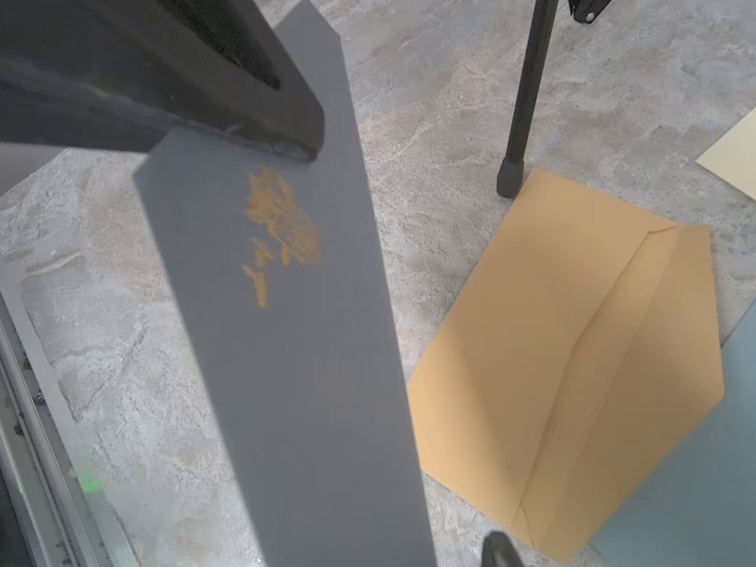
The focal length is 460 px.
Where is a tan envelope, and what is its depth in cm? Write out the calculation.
Pixel: (567, 365)
Opposite edges: (488, 518), (666, 218)
Span in the image = sqrt((666 - 488)^2 + (518 - 218)^2) = 349 px
Actual span ≈ 22.0 cm
Distance from the camera = focal length * actual span / span in the image = 460 * 22.0 / 349 = 29.0 cm
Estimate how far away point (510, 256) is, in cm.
33.0
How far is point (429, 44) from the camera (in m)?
0.433
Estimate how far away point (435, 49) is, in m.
0.428
